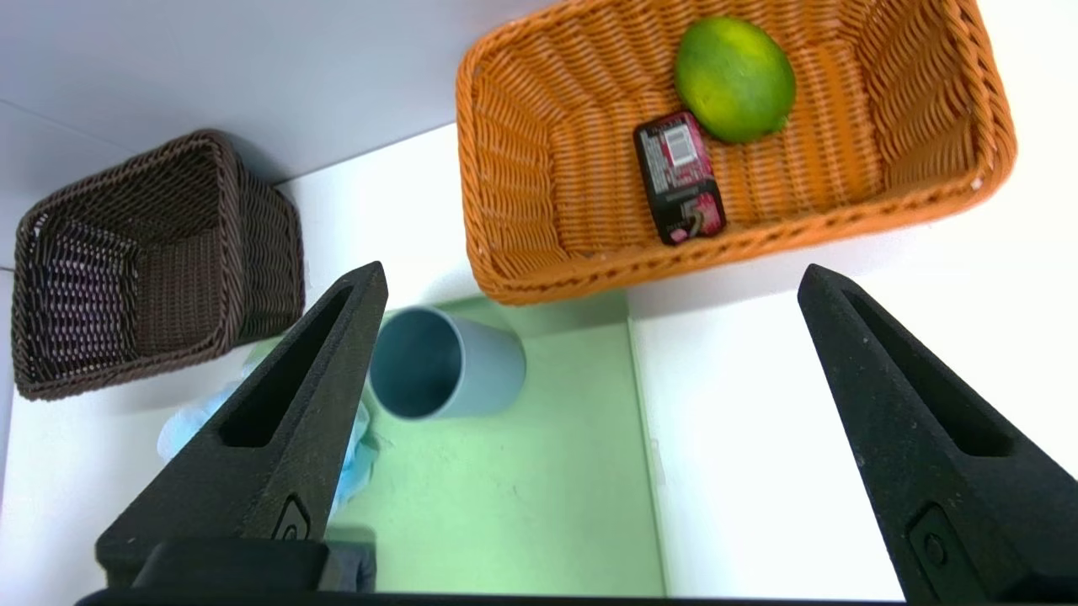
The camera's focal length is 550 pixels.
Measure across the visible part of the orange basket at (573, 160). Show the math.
Physical span ≈ 29.7 cm
Edge pixels: (461, 173), (994, 58)
Apparent span = √((994 − 461)² + (173 − 58)²) = 545 px
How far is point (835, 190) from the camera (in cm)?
35.1
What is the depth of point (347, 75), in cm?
41.5
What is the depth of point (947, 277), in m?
0.331
